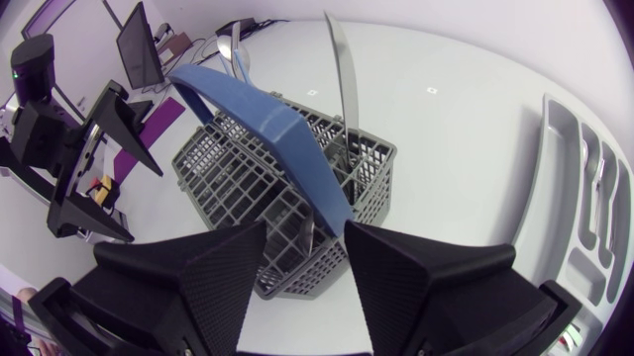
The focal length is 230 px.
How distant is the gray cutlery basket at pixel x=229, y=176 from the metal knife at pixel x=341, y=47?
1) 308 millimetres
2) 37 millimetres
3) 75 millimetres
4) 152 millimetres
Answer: 4)
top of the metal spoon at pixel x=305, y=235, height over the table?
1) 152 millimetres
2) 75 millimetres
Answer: 1)
